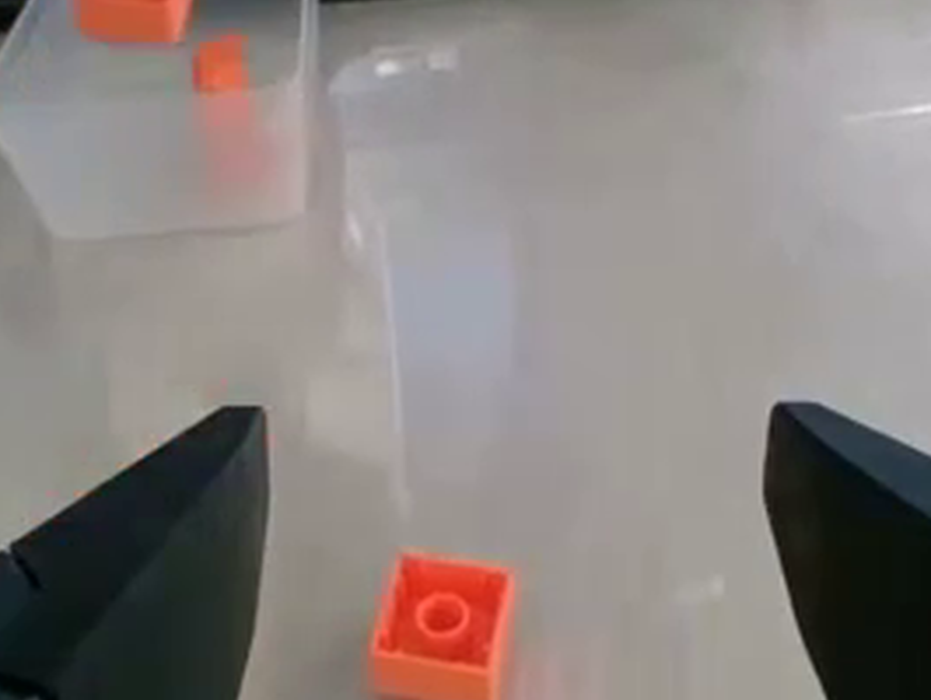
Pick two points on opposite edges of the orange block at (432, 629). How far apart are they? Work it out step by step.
True span ≈ 3.3 cm
Endpoints: (378, 620), (506, 643)
Span in pixels = sqrt((506 - 378)^2 + (643 - 620)^2) = 130 px
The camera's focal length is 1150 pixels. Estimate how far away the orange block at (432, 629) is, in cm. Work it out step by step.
Distance = focal length * true span / span in pixels = 1150 * 3.3 / 130 = 29.2 cm
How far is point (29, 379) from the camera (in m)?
0.408
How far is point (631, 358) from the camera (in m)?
0.398
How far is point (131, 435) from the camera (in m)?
0.384
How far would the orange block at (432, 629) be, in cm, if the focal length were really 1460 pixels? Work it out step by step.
Distance = focal length * true span / span in pixels = 1460 * 3.3 / 130 = 37.1 cm
